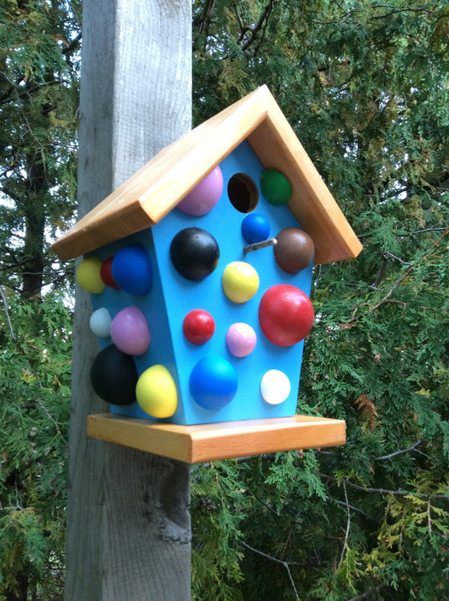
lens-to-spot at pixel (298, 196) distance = 79.9cm
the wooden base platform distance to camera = 65.7cm
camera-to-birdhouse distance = 74.6cm
